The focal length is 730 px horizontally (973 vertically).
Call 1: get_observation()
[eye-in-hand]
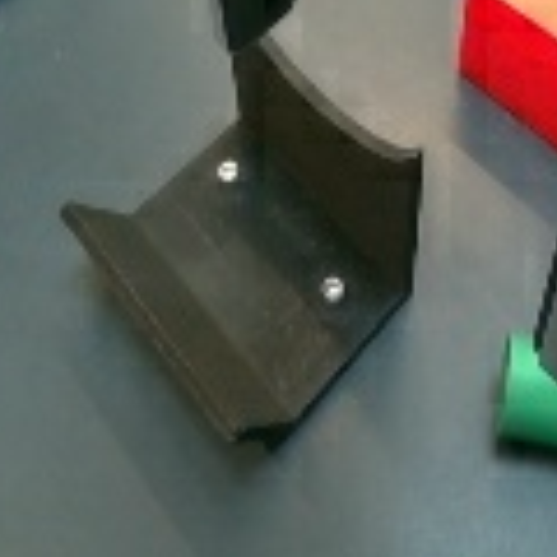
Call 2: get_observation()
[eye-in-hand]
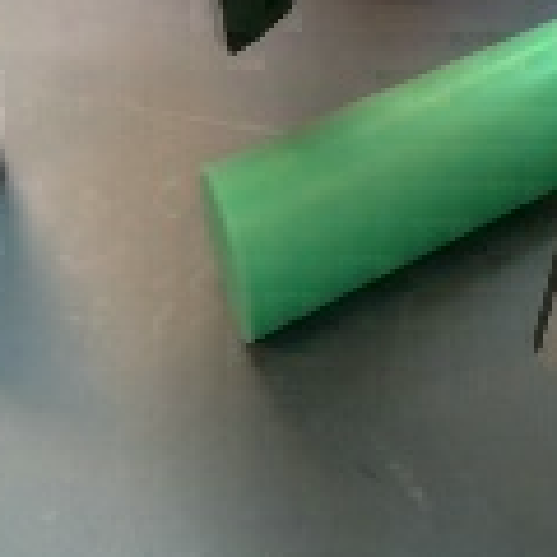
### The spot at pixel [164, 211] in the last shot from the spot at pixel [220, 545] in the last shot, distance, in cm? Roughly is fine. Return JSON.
{"result_cm": 7}

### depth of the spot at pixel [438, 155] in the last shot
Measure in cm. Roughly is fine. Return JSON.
{"result_cm": 16}

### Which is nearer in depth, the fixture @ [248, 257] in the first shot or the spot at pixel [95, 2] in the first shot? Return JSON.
{"result": "fixture @ [248, 257] in the first shot"}

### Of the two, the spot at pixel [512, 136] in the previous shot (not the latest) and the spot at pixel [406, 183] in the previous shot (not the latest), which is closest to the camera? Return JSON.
{"result": "spot at pixel [406, 183] in the previous shot (not the latest)"}

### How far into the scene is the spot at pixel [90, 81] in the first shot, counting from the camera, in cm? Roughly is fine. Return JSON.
{"result_cm": 42}

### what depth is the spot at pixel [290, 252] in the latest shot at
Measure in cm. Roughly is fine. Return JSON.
{"result_cm": 16}

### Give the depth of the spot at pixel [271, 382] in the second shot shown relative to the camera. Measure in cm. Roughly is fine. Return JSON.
{"result_cm": 17}

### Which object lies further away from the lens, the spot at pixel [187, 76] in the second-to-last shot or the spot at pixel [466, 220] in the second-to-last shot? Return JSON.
{"result": "spot at pixel [187, 76] in the second-to-last shot"}

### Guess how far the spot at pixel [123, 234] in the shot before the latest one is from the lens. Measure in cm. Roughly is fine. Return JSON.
{"result_cm": 34}

